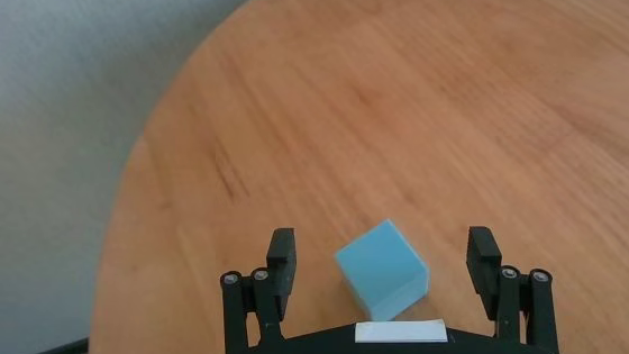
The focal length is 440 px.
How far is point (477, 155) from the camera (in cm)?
25.7
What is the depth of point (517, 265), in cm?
21.4
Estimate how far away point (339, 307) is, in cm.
21.0
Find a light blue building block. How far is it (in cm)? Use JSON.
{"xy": [385, 274], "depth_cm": 18.7}
